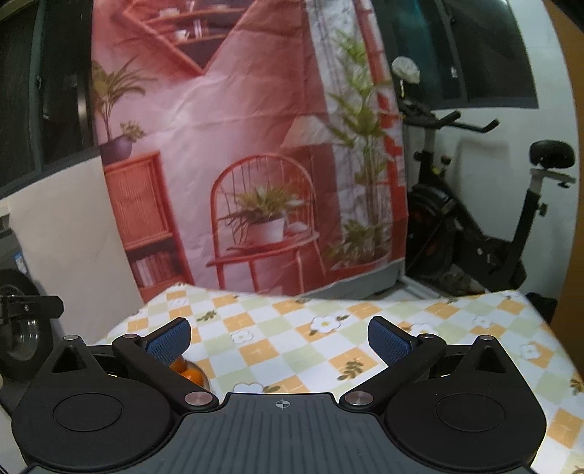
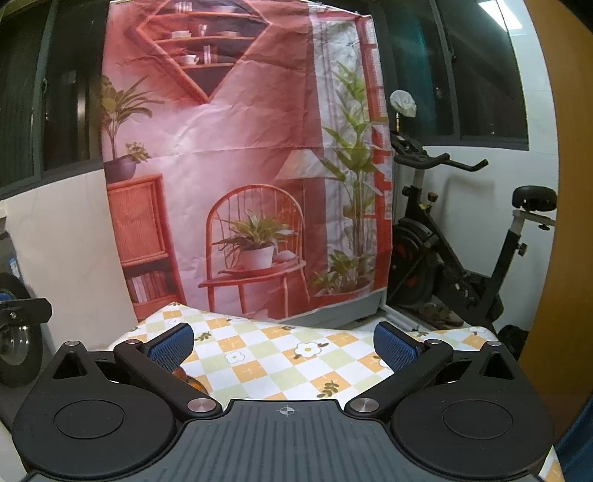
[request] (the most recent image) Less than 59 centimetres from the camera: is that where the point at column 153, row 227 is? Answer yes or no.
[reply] No.
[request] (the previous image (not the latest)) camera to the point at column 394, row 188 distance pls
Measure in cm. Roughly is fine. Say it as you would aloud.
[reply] One hundred seventeen centimetres.
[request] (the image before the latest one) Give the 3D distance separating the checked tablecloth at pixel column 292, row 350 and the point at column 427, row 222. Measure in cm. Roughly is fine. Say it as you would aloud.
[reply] One hundred ten centimetres.
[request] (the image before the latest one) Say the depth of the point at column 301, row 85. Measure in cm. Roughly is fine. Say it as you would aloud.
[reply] Ninety centimetres.
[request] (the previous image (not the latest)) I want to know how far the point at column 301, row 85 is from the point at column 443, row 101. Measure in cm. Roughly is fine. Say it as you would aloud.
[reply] One hundred two centimetres.
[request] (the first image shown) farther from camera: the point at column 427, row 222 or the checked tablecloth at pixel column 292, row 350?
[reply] The point at column 427, row 222.
